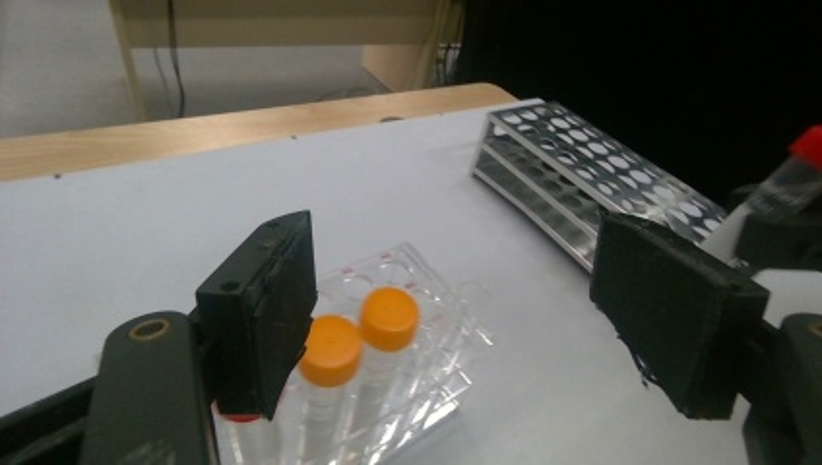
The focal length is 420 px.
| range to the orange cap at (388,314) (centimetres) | 14 |
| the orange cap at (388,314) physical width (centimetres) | 2 |
